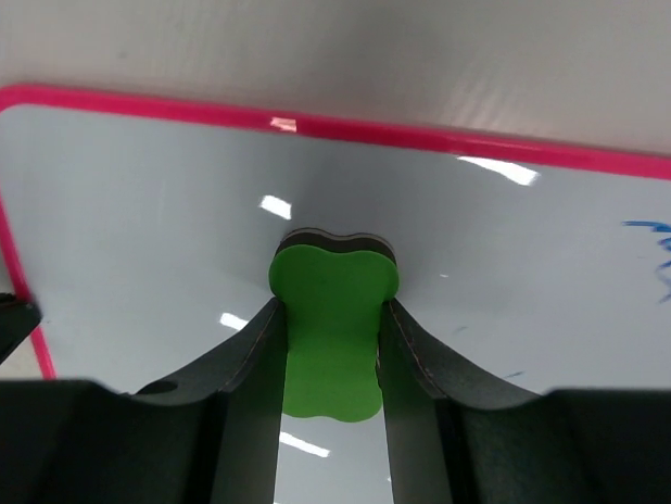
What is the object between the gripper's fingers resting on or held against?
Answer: It is against a whiteboard with a pink border.
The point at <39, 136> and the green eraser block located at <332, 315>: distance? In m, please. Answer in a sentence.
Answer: The segment joining the point at <39, 136> and the green eraser block located at <332, 315> has a length of 0.114 metres.
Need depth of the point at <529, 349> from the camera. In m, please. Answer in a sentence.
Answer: The point at <529, 349> is at a depth of 0.160 metres.
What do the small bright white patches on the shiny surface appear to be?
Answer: They appear to be reflections of lights on the glossy surface.
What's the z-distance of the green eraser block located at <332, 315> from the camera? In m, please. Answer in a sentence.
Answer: Relative to the camera, the green eraser block located at <332, 315> sits at a depth of 0.141 metres.
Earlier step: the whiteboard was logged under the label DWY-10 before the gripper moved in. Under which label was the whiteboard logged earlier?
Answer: The whiteboard was logged under the label DWY-10.
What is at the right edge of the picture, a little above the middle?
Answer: There are some blue marker scribbles there.
